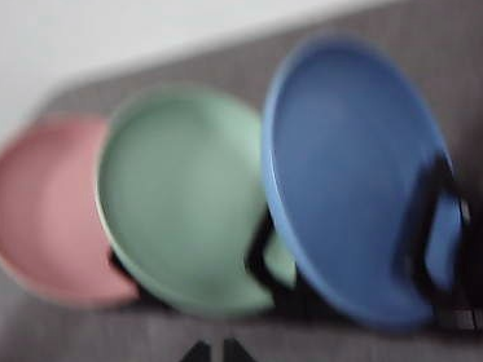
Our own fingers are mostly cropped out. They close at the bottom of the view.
The gap from the gripper tips to the mint-green plate at (181, 203) is around 14 inches.
The side-to-side move that centers the gripper on the blue plate at (351, 138) is 4 inches right.
The left/right gap between the gripper fingers and the pink plate at (38, 208) measures 6 inches left.
The axial distance from the jaws to the pink plate at (38, 208) is 15 inches.
